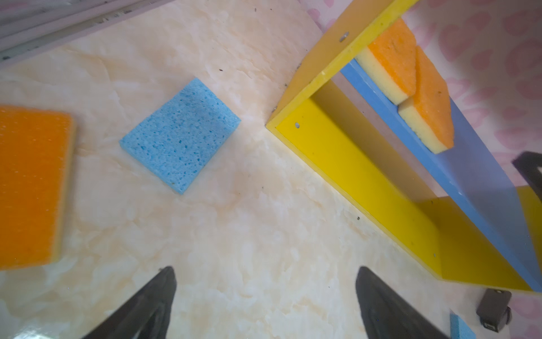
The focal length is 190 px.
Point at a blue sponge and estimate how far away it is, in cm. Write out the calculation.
Location: (176, 140)
Opposite edges: (149, 169), (212, 92)
Span in pixels = √((212 - 149)² + (169 - 92)²) = 99 px
True span ≈ 11.8 cm
Distance from the camera = focal length × true span / span in pixels = 190 × 11.8 / 99 = 22.6 cm
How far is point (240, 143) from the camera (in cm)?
26.5
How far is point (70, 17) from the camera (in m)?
0.221
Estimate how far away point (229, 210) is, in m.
0.232
